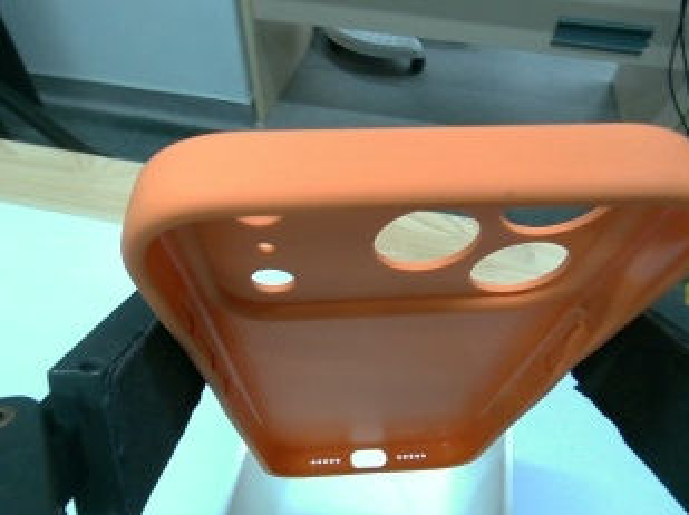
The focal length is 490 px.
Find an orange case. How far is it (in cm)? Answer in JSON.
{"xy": [375, 360], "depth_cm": 9.5}
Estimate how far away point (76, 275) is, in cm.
34.5
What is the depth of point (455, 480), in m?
0.251
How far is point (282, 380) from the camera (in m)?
0.103
